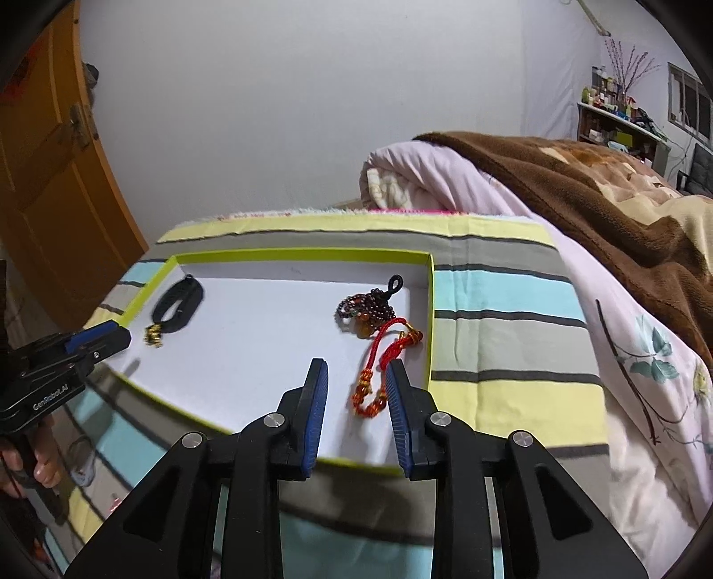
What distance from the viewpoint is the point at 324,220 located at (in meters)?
0.315

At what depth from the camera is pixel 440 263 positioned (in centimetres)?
23.6

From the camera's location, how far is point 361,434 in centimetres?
14.3

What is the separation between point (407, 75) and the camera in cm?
91.2

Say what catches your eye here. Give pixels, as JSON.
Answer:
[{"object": "dark bead bracelet", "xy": [357, 310]}]

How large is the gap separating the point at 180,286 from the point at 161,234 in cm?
119.8

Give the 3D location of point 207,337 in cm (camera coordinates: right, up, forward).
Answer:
(-12.6, -3.3, 21.1)

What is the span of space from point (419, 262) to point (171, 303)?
0.813ft

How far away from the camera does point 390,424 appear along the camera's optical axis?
0.145 meters

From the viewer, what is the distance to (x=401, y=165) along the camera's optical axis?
495mm

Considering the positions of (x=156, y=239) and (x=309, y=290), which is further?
(x=156, y=239)

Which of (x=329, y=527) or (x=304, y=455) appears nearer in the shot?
(x=304, y=455)

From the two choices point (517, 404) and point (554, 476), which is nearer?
point (554, 476)

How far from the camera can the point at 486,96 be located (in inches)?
40.41

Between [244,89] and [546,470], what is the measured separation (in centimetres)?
126.6

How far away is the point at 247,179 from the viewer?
1.082m

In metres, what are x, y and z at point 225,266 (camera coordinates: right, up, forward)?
(-0.132, 0.034, 0.258)

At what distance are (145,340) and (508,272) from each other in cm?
35.1
